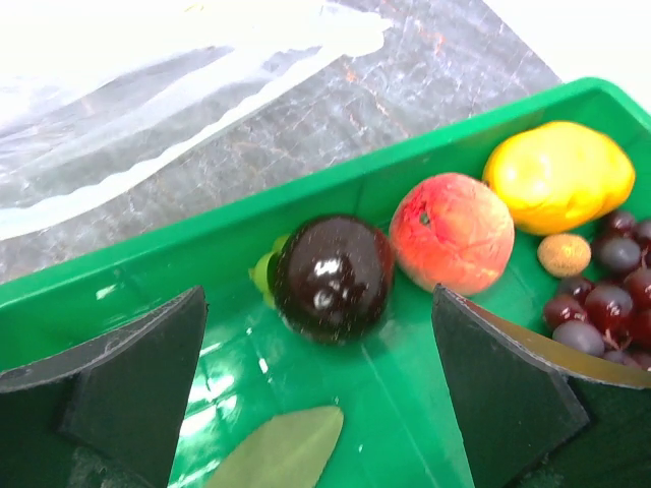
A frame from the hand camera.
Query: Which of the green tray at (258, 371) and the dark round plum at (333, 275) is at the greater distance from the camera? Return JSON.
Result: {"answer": "green tray"}
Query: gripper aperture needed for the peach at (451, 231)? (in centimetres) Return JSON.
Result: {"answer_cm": 6.6}
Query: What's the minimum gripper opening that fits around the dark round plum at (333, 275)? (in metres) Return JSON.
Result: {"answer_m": 0.053}
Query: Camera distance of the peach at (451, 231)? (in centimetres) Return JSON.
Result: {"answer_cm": 19.3}
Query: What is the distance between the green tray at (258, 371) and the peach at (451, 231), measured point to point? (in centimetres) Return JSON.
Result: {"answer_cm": 12.2}
